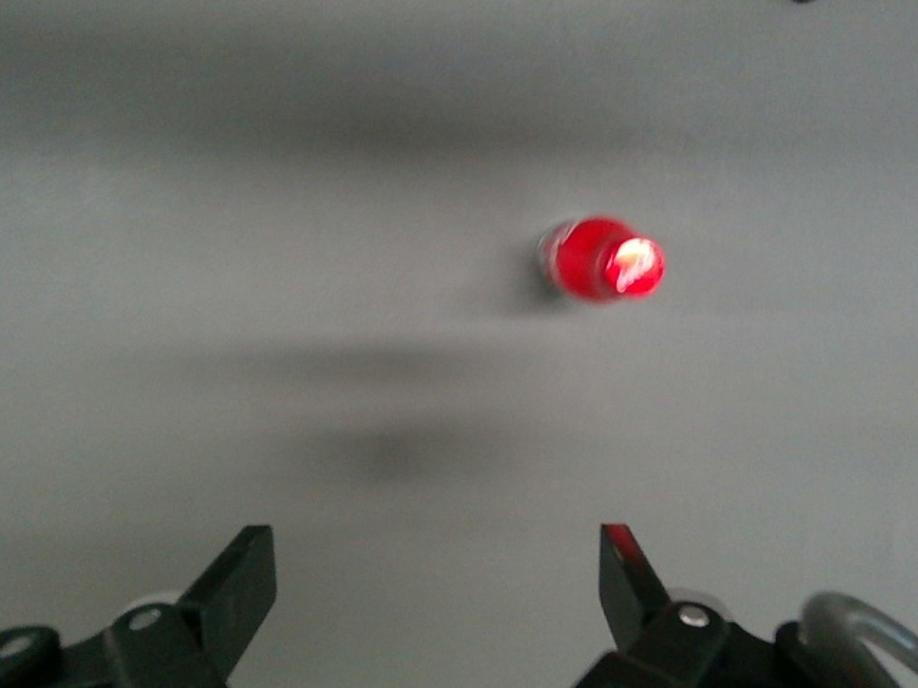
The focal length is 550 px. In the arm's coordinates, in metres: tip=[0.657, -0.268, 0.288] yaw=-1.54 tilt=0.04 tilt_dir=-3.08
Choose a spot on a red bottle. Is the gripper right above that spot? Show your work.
Red bottle: pixel (594, 258)
Going straight down, the gripper lands at: (454, 351)
Error right in the picture ≈ 0.074 m
Error up in the picture ≈ 0.073 m
Picture right, in the arm's axes = (cos(yaw), sin(yaw)) = (cos(-1.54), sin(-1.54)) = (0.031, -1.000)
Picture up, in the arm's axes = (-sin(yaw), cos(yaw)) = (1.000, 0.031)
Move = error right × picture right + error up × picture up = 0.074 × (0.031, -1.000) + 0.073 × (1.000, 0.031) = (0.075, -0.072) m
Goal = tip + move = (0.657, -0.268) + (0.075, -0.072) = (0.732, -0.340) m
Distance to move = √(0.075² + (-0.072)²) = 0.104 m
Lined up (within 0.02 m)? 0.104 ≥ 0.02, so no
